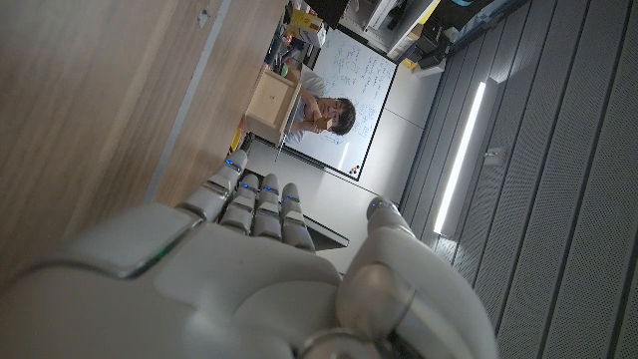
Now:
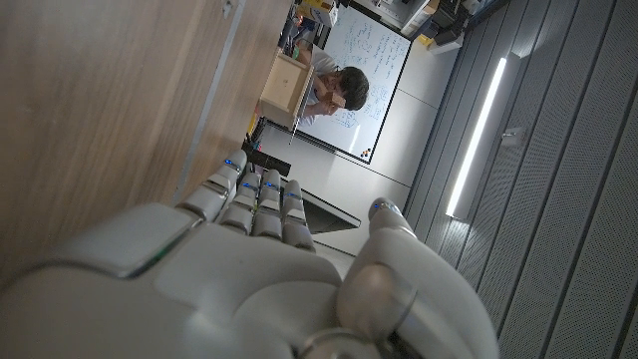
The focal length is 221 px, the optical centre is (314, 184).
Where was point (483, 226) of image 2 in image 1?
[471, 244]
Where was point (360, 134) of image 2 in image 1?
[349, 151]
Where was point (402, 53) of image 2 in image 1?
[388, 75]
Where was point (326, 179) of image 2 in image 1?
[314, 196]
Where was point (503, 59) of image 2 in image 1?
[483, 83]
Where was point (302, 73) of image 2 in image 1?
[289, 90]
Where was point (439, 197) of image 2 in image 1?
[426, 215]
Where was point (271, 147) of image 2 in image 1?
[258, 163]
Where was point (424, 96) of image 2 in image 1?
[410, 116]
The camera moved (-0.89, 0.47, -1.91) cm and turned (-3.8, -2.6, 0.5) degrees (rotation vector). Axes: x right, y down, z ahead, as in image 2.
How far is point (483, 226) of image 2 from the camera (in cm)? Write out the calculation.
Match in image 1: (471, 244)
Lens distortion: small
Without the rotation = (471, 244) rotated by (3.8, 2.6, -0.5) degrees = (484, 229)
Disparity in y = 229 − 226 = 3 px, too small to triangulate
Estimated depth ≈ 157.5 cm
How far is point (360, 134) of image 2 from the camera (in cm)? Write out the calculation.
Match in image 1: (349, 151)
Lens distortion: small
Without the rotation = (349, 151) rotated by (3.8, 2.6, -0.5) degrees = (360, 135)
Disparity in y = 135 − 134 = 1 px, too small to triangulate
Estimated depth ≈ 211.4 cm
